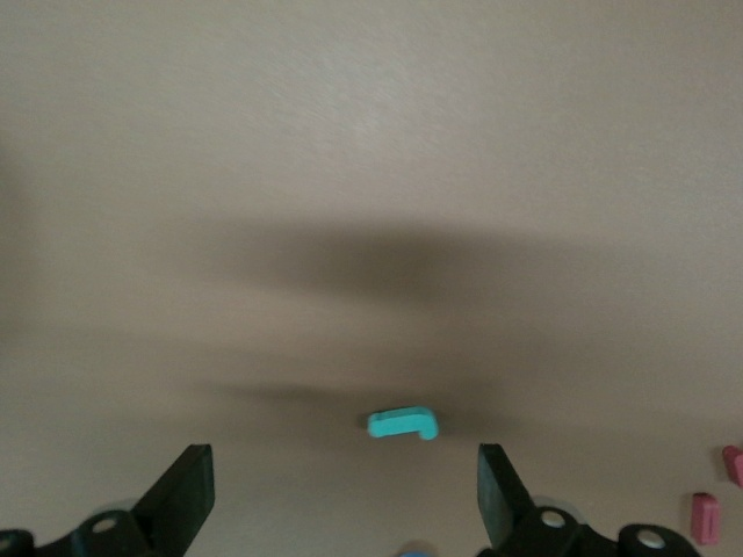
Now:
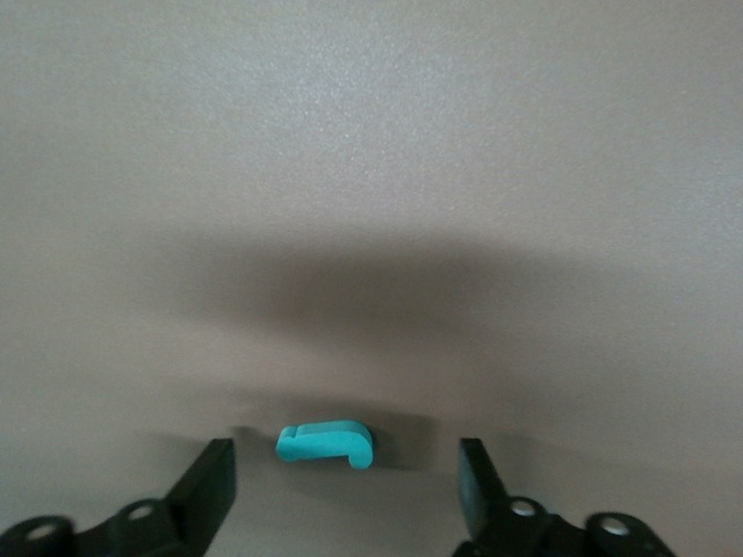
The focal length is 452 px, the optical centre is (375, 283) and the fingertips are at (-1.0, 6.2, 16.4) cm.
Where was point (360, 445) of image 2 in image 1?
[427, 423]
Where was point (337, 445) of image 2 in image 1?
[410, 424]
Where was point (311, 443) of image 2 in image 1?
[392, 424]
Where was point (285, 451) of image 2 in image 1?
[375, 431]
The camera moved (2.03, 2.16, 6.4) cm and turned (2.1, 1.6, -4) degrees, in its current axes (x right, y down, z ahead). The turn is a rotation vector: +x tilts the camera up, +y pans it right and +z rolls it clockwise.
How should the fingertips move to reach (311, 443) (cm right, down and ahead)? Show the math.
In image 1: (392, 424)
Lens distortion: small
With the camera's turn undone = (392, 424) rotated by (-2.1, -1.6, 4) degrees = (369, 443)
Shift in x = 369 − 311 = 58 px
Pixels from centre = 369 − 375 = -6 px
Depth = (focal length × move right − pixels from centre × move ahead) / shift = (452 × 2.03 − (-6) × 6.4) / 58 = (917.56 − (-38.4)) / 58 = 955.96 / 58 = 16.5 cm
Right of the camera = (x − centre x) × depth / focal length = (311 − 375) × 16.5 / 452 = -2.3 cm
Down from the camera = (y − centre y) × depth / focal length = (443 − 283) × 16.5 / 452 = 5.8 cm
From the fingertips = (right, down, depth) − fingertips = (-2.3, 5.8, 16.5) − (-1.0, 6.2, 16.4) = (-1.3, -0.4, 0.1) cm
Between the fingers? yes
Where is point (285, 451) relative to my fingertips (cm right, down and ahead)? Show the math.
In image 1: (375, 431)
Lens distortion: small
With the camera's turn undone = (375, 431) rotated by (-2.1, -1.6, 4) degrees = (351, 449)
Shift in x = 351 − 285 = 66 px
Pixels from centre = 351 − 375 = -24 px
Depth = (focal length × move right − pixels from centre × move ahead) / shift = (452 × 2.03 − (-24) × 6.4) / 66 = (917.56 − (-153.6)) / 66 = 1071.16 / 66 = 16.2 cm
Right of the camera = (x − centre x) × depth / focal length = (285 − 375) × 16.2 / 452 = -3.2 cm
Down from the camera = (y − centre y) × depth / focal length = (451 − 283) × 16.2 / 452 = 6.0 cm
From the fingertips = (right, down, depth) − fingertips = (-3.2, 6.0, 16.2) − (-1.0, 6.2, 16.4) = (-2.2, -0.2, -0.2) cm
Between the fingers? maybe
